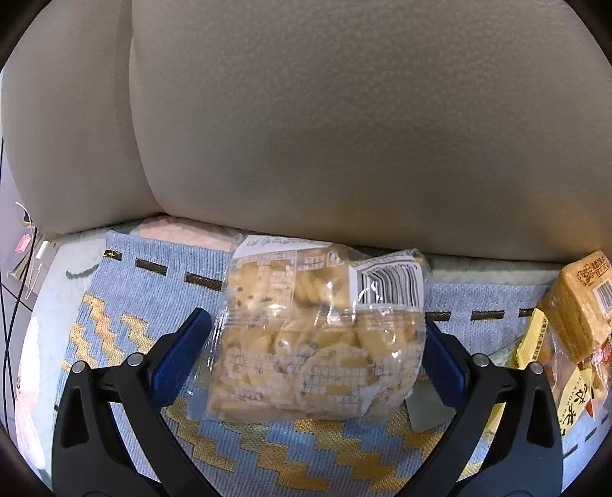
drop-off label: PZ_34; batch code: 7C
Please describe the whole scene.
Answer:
A clear plastic packet of pale, rounded pieces with a barcode label sits on a blue cloth with a gold zigzag pattern, between two dark gripper fingers. A smooth grey-beige padded surface fills the area behind it. More packaged items in yellow and brown wrapping are at the right edge.
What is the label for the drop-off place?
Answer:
PZ_34
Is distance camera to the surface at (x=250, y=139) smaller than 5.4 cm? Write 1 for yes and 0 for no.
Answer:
0
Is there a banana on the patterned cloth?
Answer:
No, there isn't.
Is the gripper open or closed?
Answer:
It is open.
